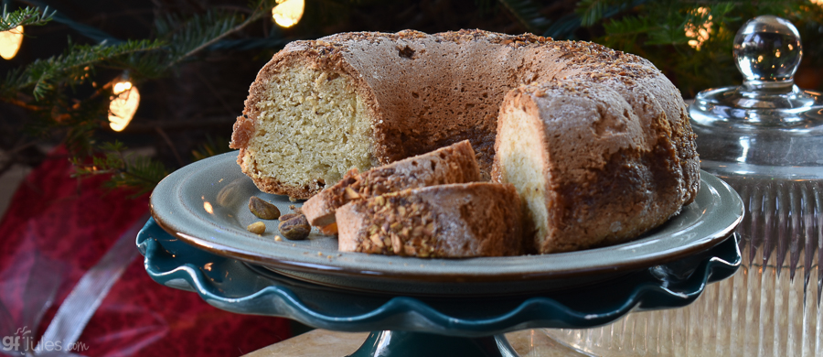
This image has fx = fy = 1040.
The estimated width of the glass dome knob is 3.8 centimeters.
The span of the bundt cake at (490, 100) along its longest direction is 24.9 centimeters.
Looking at the gray plate and the glass dome knob, the one further back is the glass dome knob.
From the viewpoint of this photo, the bundt cake at (490, 100) is 60.2 centimeters away.
